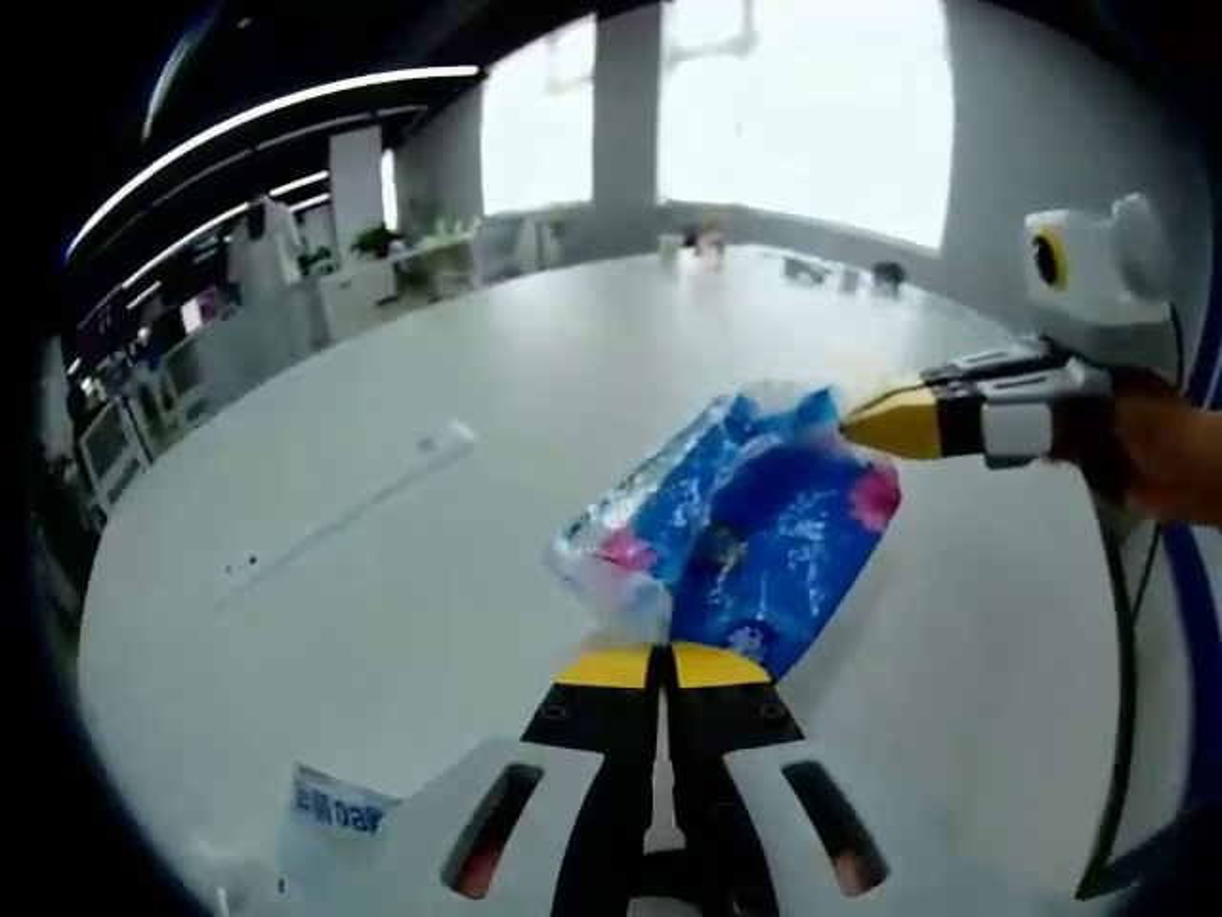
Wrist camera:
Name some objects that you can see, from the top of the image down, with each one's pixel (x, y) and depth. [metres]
green potted plant: [377, 241], 2.173 m
small black object: [799, 270], 1.019 m
small black object: [888, 276], 1.068 m
clear plastic packet: [747, 530], 0.148 m

